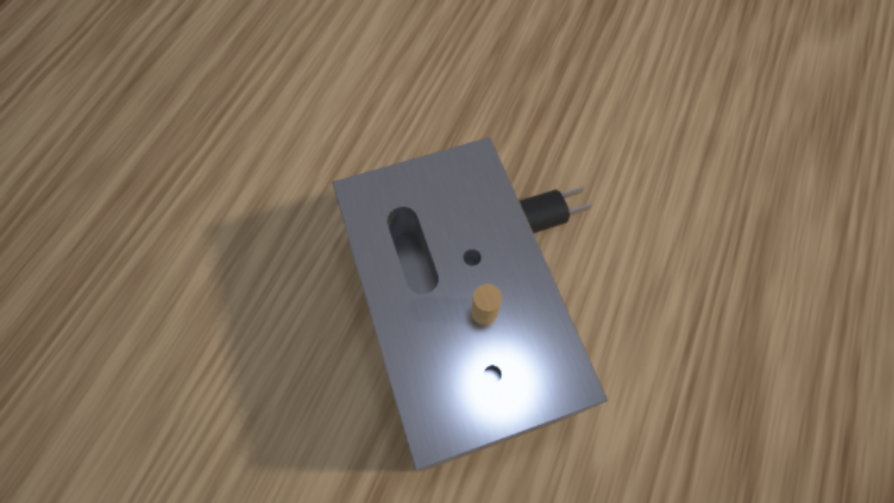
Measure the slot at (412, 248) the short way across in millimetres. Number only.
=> 16
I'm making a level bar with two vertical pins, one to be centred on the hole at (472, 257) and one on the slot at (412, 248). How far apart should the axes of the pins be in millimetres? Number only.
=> 29
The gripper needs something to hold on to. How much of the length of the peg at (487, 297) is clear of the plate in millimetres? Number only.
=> 22
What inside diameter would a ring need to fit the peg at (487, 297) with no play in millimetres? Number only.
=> 12
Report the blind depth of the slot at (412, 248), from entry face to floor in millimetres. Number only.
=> 31
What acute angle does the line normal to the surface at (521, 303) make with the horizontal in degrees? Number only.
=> 90
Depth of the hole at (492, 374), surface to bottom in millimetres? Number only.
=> 11
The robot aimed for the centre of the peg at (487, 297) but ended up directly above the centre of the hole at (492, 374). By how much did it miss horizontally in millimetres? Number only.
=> 28
